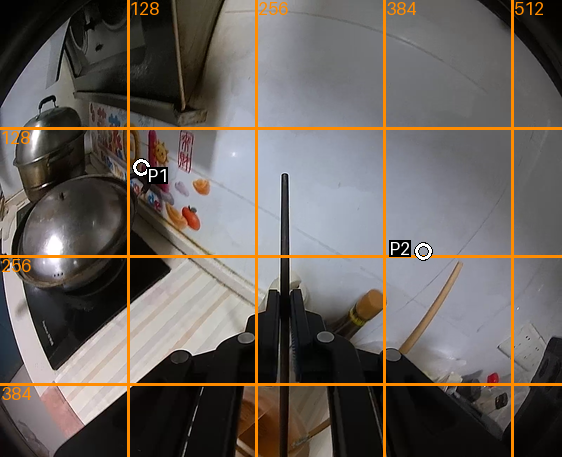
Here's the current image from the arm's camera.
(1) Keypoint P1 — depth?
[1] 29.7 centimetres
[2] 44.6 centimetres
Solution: 2
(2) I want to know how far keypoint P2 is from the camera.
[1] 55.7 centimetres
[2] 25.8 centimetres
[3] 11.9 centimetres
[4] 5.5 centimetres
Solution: 2
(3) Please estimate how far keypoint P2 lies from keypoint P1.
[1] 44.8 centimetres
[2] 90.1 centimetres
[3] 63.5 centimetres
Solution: 3
